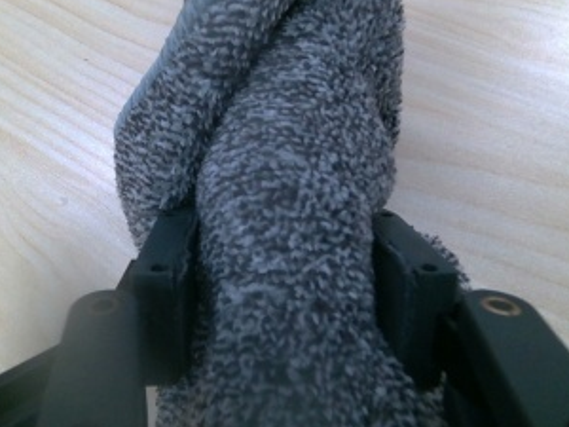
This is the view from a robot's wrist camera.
Operator: What distance separates the bunched grey towel located at (293, 219) from the camera? Use a full sentence.
Robot: The distance from the camera to the bunched grey towel located at (293, 219) comes out to 7cm.
Operator: What's the depth of pixel (543, 224) in this frame? Use a full sentence.
Robot: From the lens, pixel (543, 224) is about 13cm away.
Operator: Identify whichever of pixel (251, 209) and pixel (520, 156) lies farther from the camera. Use a full sentence.
Robot: Given pixel (251, 209) and pixel (520, 156), the farther one from the lens is pixel (520, 156).
